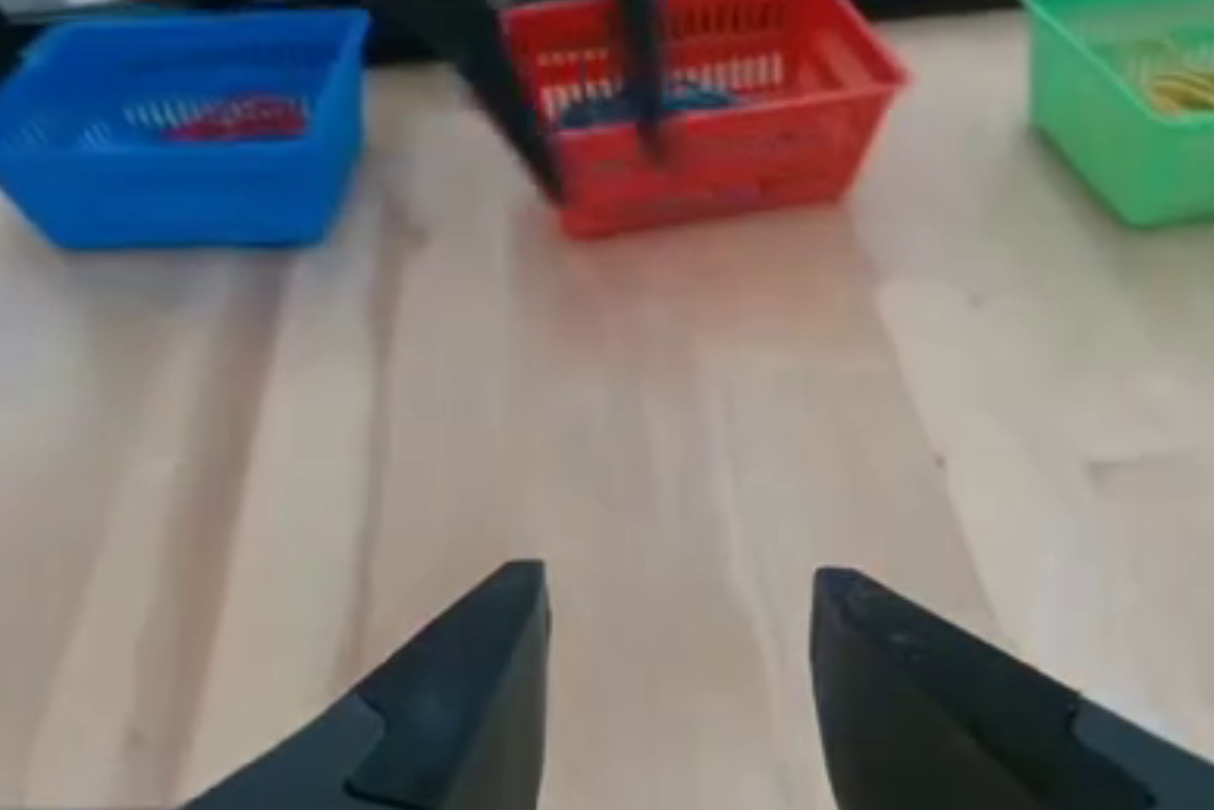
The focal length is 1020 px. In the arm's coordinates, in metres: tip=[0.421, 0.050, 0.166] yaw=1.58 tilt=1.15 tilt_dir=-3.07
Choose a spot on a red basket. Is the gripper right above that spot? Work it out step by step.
Red basket: at (770, 42)
Where the gripper would land: below the picture
Gap right in the picture ~ 0.058 m
Gap up in the picture ~ 0.404 m
Picture right, in the arm's axes = (cos(yaw), sin(yaw)) = (cos(1.58), sin(1.58)) = (-0.009, 1.000)
Picture up, in the arm's axes = (-sin(yaw), cos(yaw)) = (-1.000, -0.009)
Move = gap right * picture right + gap up * picture up = 0.058 * (-0.009, 1.000) + 0.404 * (-1.000, -0.009) = (-0.405, 0.054) m
Target = tip + move = (0.421, 0.050) + (-0.405, 0.054) = (0.016, 0.104) m
Length of the move = sqrt((-0.405)**2 + 0.054**2) = 0.409 m
Lined up (within 0.02 m)? 0.409 >= 0.02, so no
